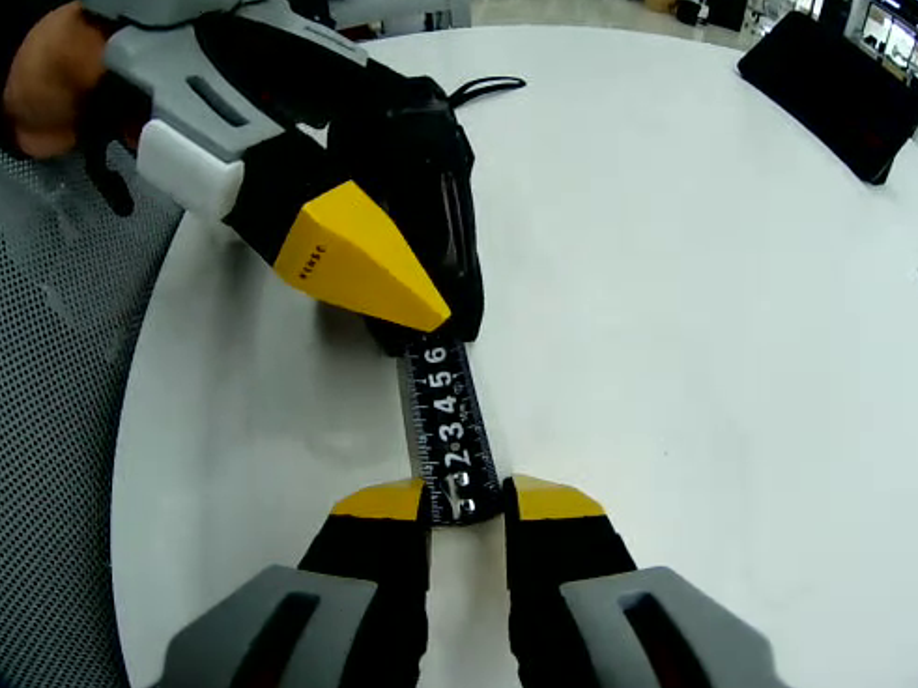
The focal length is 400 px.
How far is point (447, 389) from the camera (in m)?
0.127
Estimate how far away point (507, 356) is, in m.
0.154
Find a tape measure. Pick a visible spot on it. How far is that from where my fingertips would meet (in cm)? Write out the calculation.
Where the fingertips would meet: pixel (468, 474), depth ≈ 12.5 cm
Tape measure: pixel (447, 432), depth ≈ 11.8 cm
Forward = object depth − fingertip depth = 11.8 − 12.5 = -0.7 cm
Right of the fingertips ≈ -0.7 cm
Down from the fingertips ≈ -1.8 cm
Distance = √(forward² + right² + down²) = √((-0.7)² + (-0.7)² + (-1.8)²) = 2.1 cm
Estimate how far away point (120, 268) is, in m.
0.177
